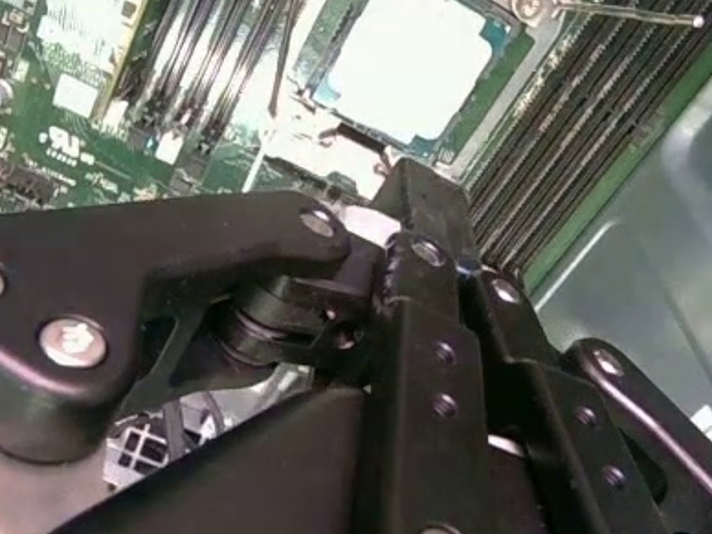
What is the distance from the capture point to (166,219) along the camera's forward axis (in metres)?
0.098

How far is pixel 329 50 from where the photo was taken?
0.238 meters

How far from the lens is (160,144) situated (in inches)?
9.62

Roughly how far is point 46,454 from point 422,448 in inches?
1.46

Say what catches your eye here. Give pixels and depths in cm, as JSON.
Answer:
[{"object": "cpu", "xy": [406, 57], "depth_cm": 23.2}]

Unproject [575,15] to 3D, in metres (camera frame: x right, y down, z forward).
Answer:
(0.071, -0.082, 0.231)

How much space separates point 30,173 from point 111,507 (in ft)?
0.780

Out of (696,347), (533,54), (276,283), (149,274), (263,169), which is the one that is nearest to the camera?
(149,274)

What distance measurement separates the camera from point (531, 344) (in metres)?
0.122

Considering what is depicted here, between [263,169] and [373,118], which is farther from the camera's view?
[263,169]

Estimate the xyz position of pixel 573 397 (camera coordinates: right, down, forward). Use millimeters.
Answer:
(30, 18, 101)

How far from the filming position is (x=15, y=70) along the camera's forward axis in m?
0.250

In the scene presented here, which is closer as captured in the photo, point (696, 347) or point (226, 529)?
point (226, 529)

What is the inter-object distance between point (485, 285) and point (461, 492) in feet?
0.223

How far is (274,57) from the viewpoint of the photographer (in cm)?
24.2

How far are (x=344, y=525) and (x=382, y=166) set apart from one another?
0.195m

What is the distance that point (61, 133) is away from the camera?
262 mm

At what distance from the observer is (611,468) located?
9.0cm
